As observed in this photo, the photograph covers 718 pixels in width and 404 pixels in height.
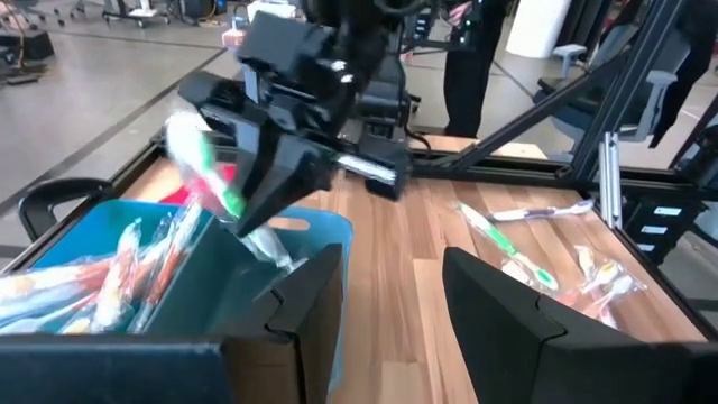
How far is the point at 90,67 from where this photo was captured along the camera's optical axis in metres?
3.519

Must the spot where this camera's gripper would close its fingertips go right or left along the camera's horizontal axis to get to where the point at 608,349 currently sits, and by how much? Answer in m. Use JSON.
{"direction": "right", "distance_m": 0.021}

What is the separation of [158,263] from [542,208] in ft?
1.773

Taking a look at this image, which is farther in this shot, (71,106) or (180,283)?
(71,106)

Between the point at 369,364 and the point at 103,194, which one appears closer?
the point at 369,364

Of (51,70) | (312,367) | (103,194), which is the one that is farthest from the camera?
(51,70)

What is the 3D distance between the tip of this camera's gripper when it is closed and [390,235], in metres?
0.385

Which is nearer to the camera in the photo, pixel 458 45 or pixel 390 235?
pixel 390 235

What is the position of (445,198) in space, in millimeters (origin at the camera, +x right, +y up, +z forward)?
(135, 11, 582)

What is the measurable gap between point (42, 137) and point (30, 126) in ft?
0.694

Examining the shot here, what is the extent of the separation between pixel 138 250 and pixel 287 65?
26.0 centimetres

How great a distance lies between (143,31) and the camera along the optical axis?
473.1cm

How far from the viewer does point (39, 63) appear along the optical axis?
3481 millimetres

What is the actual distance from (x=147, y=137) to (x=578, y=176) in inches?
104.32

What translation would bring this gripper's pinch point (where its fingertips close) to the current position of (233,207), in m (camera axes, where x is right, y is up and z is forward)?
(-0.098, 0.018, 0.139)

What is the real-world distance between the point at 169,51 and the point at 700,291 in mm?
5050

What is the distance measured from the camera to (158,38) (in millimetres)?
4545

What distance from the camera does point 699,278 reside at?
1792mm

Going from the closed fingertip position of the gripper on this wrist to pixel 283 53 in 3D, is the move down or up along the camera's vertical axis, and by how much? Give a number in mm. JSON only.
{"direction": "up", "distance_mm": 110}

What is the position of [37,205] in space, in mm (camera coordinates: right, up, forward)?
(-398, -1, 442)

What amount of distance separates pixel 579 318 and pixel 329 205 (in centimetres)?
48.2

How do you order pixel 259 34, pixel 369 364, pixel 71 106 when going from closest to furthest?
pixel 259 34, pixel 369 364, pixel 71 106

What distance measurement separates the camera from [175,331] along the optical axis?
0.953 ft

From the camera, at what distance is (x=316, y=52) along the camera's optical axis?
21.5 centimetres

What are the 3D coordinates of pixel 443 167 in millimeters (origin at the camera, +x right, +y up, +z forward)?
(141, 63, 622)

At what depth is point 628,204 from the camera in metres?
0.649

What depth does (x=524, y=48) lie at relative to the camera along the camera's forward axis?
4.641 metres
